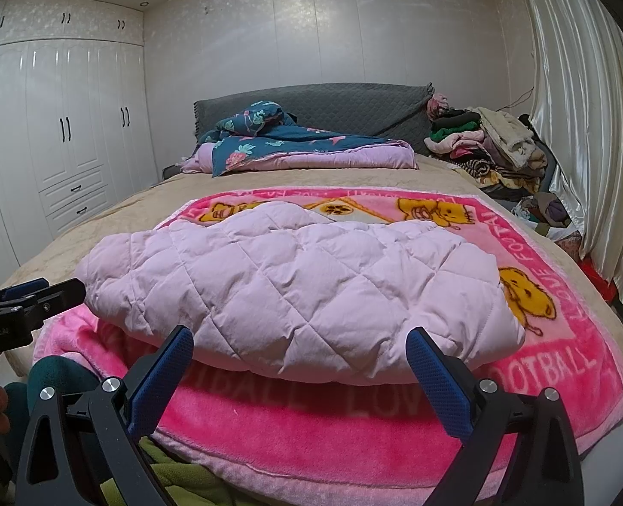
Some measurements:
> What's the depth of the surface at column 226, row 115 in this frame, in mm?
2046
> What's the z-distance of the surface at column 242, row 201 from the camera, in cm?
84.8
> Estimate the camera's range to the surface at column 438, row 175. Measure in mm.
1191
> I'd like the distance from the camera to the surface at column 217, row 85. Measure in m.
2.113
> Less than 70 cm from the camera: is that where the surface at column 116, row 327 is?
yes
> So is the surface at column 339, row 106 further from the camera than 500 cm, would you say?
no
